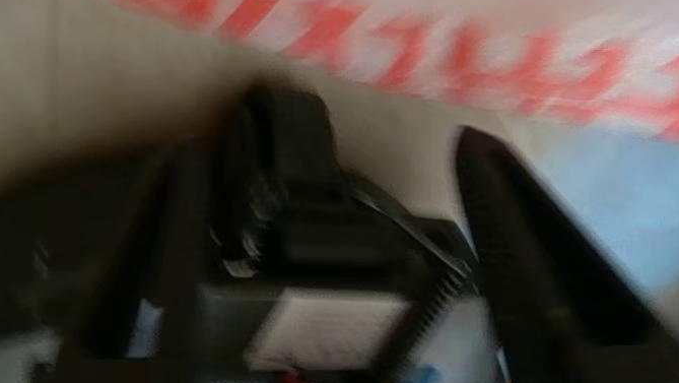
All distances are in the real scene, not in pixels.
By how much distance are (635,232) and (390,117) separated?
0.46 meters

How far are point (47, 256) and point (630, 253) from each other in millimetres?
821

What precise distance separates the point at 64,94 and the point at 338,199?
0.866 ft

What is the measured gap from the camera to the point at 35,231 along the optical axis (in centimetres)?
48.6

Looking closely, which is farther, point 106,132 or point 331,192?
point 106,132

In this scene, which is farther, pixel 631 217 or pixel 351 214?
pixel 631 217

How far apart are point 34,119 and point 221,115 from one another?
164 millimetres

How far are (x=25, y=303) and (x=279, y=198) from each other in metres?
0.18

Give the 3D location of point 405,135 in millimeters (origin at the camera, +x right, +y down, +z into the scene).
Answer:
(70, -61, 725)

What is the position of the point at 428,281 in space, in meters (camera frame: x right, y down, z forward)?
(0.059, 0.061, 0.455)

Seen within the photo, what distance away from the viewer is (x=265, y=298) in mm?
412

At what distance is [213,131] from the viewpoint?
0.61 m

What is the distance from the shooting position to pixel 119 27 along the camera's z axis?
1.704 feet

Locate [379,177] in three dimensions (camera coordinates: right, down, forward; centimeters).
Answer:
(4.3, -1.6, 75.8)

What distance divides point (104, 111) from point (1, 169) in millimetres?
112

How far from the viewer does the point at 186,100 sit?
58.6 cm

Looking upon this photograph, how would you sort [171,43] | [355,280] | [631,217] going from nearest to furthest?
[355,280], [171,43], [631,217]

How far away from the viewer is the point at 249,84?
59.3cm

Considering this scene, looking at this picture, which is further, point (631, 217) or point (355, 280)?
point (631, 217)

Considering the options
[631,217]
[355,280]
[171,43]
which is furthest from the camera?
[631,217]

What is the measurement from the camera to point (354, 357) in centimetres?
47.5

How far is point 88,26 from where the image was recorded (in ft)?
1.67

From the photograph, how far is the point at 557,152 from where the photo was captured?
0.80 m
